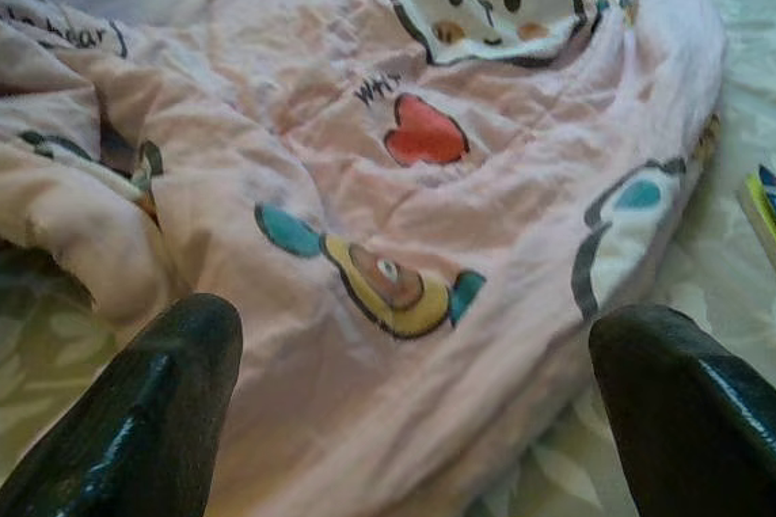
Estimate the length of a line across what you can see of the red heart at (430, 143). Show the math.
True span ≈ 5.7 cm
Opposite edges: (396, 123), (457, 160)
Span in pixels = √((457 - 396)² + (160 - 123)²) = 71 px
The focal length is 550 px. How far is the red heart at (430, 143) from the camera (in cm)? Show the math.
Distance = focal length × true span / span in pixels = 550 × 5.7 / 71 = 44.2 cm
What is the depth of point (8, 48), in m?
0.35
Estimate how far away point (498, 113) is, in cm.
46.6
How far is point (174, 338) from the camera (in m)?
0.08
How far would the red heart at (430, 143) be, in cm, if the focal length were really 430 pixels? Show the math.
Distance = focal length × true span / span in pixels = 430 × 5.7 / 71 = 34.5 cm
